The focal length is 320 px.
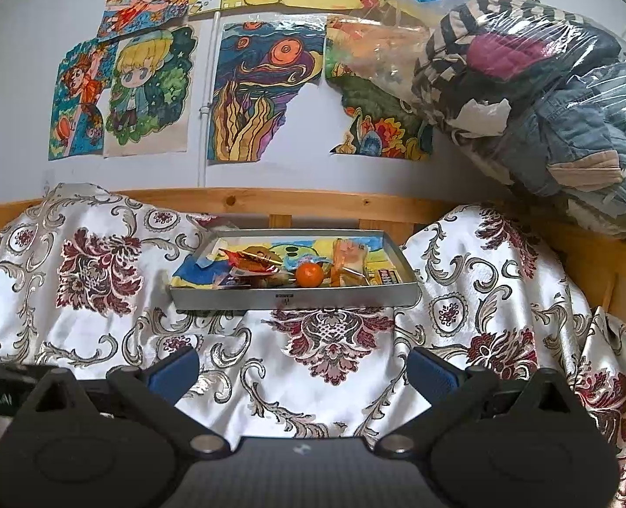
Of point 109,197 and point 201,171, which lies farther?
point 201,171

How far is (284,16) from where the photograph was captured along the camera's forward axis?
2.114 feet

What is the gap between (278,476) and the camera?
4.5 centimetres

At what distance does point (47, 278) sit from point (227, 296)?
283 millimetres

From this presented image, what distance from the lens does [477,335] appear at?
13.23 inches

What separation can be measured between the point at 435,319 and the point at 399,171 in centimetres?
41.8

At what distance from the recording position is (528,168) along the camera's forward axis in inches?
16.23

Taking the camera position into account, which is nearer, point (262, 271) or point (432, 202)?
point (262, 271)

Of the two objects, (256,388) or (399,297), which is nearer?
(256,388)

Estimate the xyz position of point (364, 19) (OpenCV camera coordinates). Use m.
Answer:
(0.131, -0.585, 0.641)

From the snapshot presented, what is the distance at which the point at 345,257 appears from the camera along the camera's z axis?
47.5 cm

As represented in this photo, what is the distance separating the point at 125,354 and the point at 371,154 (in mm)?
632

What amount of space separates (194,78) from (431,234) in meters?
0.656

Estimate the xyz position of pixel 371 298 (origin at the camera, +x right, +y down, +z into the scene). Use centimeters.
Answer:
(7.9, 6.0, 43.1)

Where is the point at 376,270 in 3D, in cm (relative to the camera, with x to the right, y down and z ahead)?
(10.4, 2.6, 52.2)

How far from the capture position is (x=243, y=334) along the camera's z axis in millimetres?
376

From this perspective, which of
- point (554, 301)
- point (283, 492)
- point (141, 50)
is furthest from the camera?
point (141, 50)

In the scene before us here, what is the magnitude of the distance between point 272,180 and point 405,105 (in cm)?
36.3

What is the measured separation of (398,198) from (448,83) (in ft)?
0.936

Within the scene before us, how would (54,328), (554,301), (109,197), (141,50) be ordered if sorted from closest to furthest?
(54,328) → (554,301) → (109,197) → (141,50)

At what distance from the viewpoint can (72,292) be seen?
343 mm

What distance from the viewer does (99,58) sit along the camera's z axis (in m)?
0.661

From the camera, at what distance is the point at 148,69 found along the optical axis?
2.209ft
